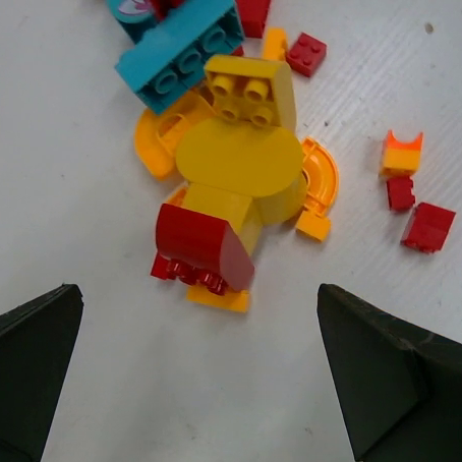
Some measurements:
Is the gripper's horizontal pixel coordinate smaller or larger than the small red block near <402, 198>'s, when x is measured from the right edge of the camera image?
larger

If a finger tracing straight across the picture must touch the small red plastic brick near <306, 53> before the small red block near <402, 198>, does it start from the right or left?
left

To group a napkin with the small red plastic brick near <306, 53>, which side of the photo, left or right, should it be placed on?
right

